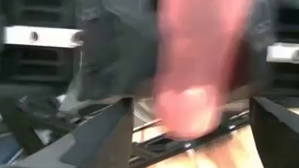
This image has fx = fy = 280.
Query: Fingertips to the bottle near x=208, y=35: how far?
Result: 0.033 m
